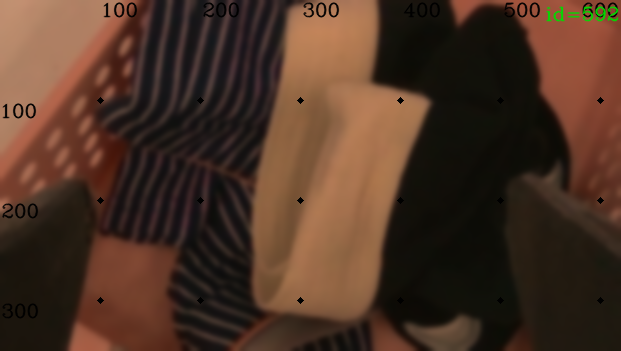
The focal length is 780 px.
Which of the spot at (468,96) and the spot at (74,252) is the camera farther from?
I think the spot at (468,96).
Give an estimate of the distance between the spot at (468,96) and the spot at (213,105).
I get 3.4 inches.
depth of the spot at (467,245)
Looks like 10.7 inches.
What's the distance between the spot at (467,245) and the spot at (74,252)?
The distance is about 6.5 inches.
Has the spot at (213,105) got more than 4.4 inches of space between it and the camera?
yep
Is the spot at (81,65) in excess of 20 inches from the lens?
nope
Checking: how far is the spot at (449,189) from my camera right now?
10.1 inches, roughly.
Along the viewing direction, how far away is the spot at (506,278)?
I'd estimate 10.9 inches.
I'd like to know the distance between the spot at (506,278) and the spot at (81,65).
Looks like 6.5 inches.
